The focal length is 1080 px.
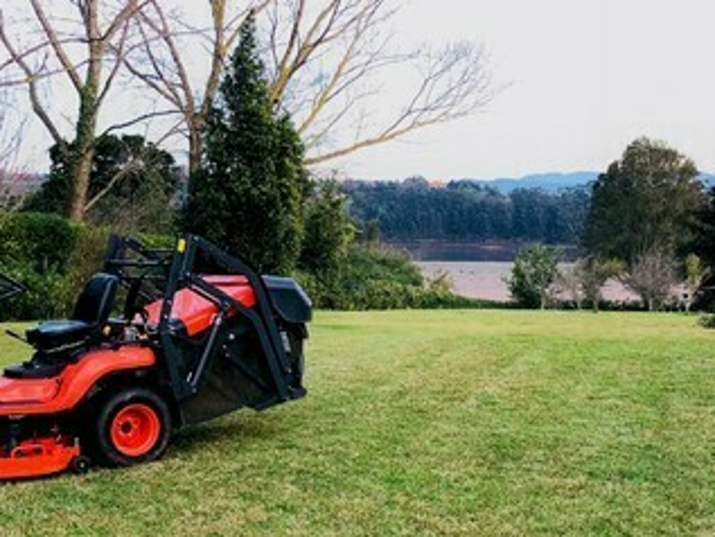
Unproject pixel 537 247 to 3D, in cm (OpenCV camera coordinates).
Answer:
(545, -64, 3235)

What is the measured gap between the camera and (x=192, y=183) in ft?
72.6

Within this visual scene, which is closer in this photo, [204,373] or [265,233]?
[204,373]

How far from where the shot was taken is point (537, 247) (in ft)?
106

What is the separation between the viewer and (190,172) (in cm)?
2287

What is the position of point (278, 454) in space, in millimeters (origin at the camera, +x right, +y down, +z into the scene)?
(-451, 1068, 6186)

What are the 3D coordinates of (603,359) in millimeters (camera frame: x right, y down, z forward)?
(2240, 832, 9718)

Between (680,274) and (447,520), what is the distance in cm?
3217

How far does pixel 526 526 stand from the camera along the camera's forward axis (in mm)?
4705

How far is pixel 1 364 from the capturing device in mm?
9929

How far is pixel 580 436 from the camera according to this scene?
21.4ft

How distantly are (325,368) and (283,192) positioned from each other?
1247 cm

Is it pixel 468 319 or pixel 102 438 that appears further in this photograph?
pixel 468 319

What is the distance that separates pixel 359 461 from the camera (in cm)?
597

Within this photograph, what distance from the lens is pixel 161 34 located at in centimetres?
2272

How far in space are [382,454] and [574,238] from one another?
39.1m

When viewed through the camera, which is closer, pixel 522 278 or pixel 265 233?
pixel 265 233

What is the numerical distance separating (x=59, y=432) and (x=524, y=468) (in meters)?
2.48

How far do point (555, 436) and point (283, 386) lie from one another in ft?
5.60

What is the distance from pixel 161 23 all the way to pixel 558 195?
2781cm

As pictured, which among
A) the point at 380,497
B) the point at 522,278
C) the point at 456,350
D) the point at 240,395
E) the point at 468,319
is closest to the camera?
the point at 380,497

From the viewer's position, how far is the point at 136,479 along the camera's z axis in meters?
5.61

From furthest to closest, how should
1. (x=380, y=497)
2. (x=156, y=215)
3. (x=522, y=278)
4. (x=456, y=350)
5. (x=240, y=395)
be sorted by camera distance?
1. (x=522, y=278)
2. (x=156, y=215)
3. (x=456, y=350)
4. (x=240, y=395)
5. (x=380, y=497)
